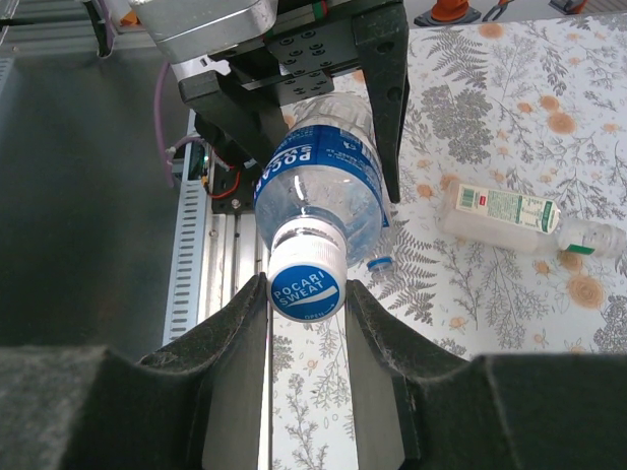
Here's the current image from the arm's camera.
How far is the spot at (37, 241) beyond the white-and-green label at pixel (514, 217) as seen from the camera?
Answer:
Close to 0.09 m.
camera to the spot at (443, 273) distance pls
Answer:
I'd say 0.50 m.
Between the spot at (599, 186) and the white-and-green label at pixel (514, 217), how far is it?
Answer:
I'd say 0.18 m.
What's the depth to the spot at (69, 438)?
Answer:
That's 0.03 m.
